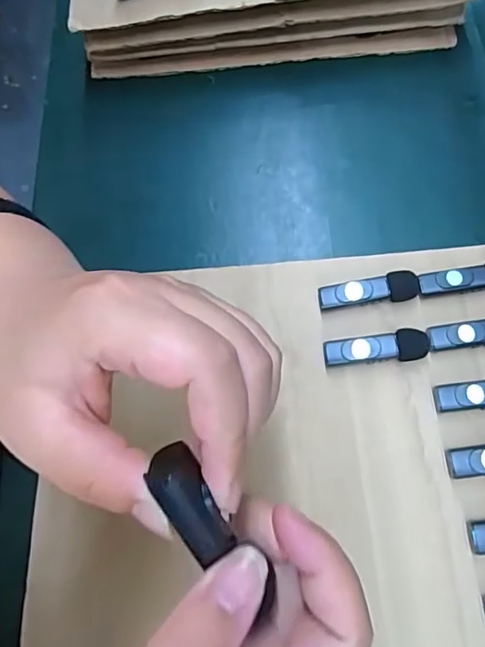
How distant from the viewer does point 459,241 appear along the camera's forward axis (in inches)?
12.79

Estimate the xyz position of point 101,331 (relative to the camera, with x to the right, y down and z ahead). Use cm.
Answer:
(-4.1, 0.0, 16.5)

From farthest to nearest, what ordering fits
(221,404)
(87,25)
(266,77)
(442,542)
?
(266,77)
(87,25)
(442,542)
(221,404)

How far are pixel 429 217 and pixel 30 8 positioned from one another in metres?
1.362

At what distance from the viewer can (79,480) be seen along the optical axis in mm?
176

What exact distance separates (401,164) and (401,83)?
77 mm

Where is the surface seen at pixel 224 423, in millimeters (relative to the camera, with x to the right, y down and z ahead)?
(-4, 27, 161)

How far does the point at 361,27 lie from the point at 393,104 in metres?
0.066

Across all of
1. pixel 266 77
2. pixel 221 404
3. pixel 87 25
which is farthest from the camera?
pixel 266 77

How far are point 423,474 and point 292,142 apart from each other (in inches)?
9.36

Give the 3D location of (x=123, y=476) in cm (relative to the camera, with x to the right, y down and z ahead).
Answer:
(-3.3, 4.2, 17.2)

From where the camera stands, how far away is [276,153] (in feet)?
1.175

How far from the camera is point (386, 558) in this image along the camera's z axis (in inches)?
11.76

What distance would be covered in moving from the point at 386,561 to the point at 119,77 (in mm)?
379

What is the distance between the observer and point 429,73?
0.355m

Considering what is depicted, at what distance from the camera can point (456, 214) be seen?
0.328m

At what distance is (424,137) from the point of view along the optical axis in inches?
13.53

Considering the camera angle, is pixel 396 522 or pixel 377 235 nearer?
pixel 396 522

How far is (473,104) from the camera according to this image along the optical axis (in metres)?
0.344

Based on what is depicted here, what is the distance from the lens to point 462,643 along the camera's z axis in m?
0.289

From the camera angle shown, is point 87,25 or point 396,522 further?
point 87,25

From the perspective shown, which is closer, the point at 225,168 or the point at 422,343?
the point at 422,343

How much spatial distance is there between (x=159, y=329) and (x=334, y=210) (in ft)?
0.707
